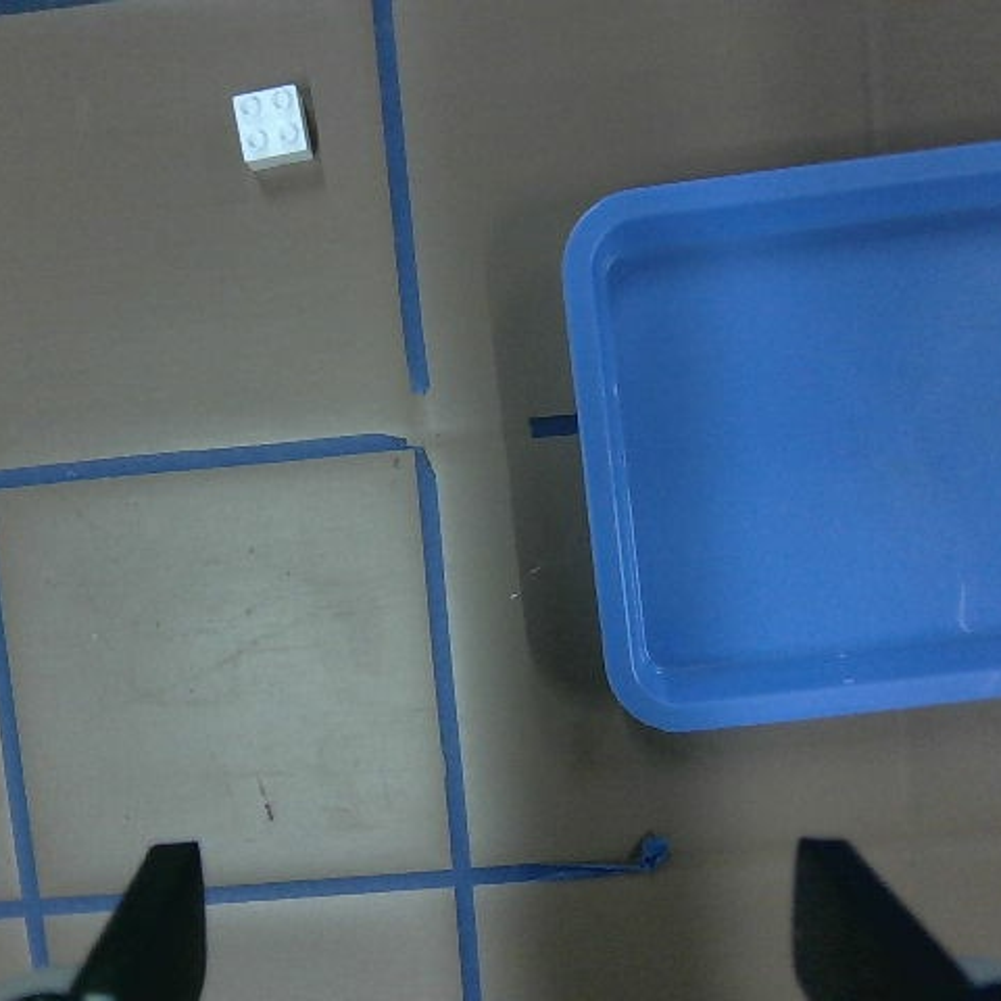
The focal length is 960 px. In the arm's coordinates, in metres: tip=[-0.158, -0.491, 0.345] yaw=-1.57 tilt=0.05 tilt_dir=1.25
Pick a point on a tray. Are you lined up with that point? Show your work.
Tray: at (833, 355)
Where the gripper would land: (482, 551)
Gap right in the picture ~ 0.179 m
Gap up in the picture ~ 0.102 m
Picture right, in the arm's axes = (cos(yaw), sin(yaw)) = (cos(-1.57), sin(-1.57)) = (0.001, -1.000)
Picture up, in the arm's axes = (-sin(yaw), cos(yaw)) = (1.000, 0.001)
Move = gap right * picture right + gap up * picture up = 0.179 * (0.001, -1.000) + 0.102 * (1.000, 0.001) = (0.102, -0.179) m
New position = tip + move = (-0.158, -0.491) + (0.102, -0.179) = (-0.056, -0.670) m
Length of the move = sqrt(0.102**2 + (-0.179)**2) = 0.206 m
Lined up (within 0.02 m)? 0.206 >= 0.02, so no
